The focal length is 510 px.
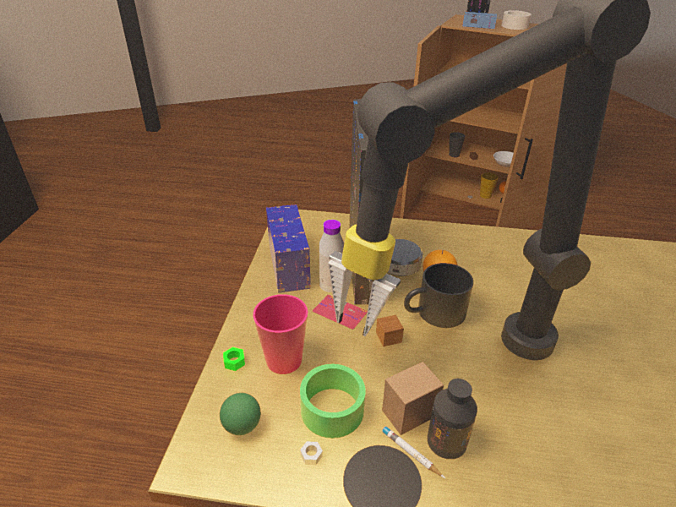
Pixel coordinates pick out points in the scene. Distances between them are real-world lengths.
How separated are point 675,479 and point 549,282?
297 mm

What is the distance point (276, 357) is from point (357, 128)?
379mm

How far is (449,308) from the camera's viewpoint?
85.2 centimetres

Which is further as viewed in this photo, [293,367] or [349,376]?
[293,367]

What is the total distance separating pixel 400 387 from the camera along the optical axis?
0.689 meters

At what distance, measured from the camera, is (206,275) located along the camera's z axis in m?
1.947

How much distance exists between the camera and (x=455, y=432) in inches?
25.43

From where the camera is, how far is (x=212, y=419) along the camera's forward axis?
729 mm

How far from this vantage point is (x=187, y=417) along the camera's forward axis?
28.75 inches

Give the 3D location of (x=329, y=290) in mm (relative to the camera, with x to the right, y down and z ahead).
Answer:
(-15, 69, 948)

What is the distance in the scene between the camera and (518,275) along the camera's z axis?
0.998 m

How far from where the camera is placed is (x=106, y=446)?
1.369 m

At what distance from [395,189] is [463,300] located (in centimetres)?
33.6

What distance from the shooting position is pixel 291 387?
77.6 centimetres

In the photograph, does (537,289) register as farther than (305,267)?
No

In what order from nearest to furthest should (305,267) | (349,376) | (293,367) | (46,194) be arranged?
(349,376)
(293,367)
(305,267)
(46,194)

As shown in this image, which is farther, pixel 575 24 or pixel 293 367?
pixel 293 367

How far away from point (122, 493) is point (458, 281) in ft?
3.278

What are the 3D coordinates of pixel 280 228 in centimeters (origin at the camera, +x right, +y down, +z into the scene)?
(-10.7, -4.7, 95.1)

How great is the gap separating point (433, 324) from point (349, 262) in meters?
0.302

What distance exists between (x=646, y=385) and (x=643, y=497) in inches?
7.79

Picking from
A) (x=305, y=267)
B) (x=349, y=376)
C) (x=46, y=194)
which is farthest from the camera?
(x=46, y=194)

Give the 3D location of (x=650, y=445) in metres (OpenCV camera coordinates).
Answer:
(0.433, 0.267, 0.704)
